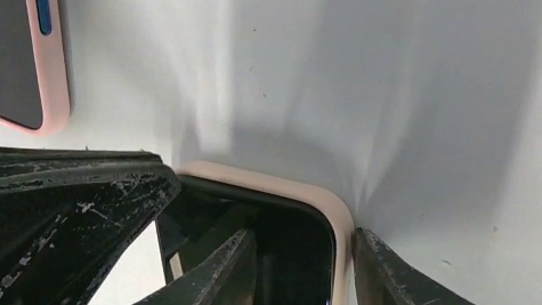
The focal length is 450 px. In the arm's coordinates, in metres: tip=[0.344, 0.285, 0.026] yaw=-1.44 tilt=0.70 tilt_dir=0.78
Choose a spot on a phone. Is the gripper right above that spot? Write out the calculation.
Phone: pixel (1, 65)
Going straight down, the gripper lands at: (303, 230)
Gap right in the picture ≈ -0.138 m
Gap up in the picture ≈ 0.049 m
Picture right, in the arm's axes = (cos(yaw), sin(yaw)) = (cos(-1.44), sin(-1.44)) = (0.130, -0.991)
Picture up, in the arm's axes = (-sin(yaw), cos(yaw)) = (0.991, 0.130)
Move = gap right × picture right + gap up × picture up = -0.138 × (0.130, -0.991) + 0.049 × (0.991, 0.130) = (0.031, 0.143) m
Goal = tip + move = (0.344, 0.285) + (0.031, 0.143) = (0.375, 0.428) m
Length of the move = √(0.031² + 0.143²) = 0.146 m
Lined up (within 0.02 m)? 0.146 ≥ 0.02, so no
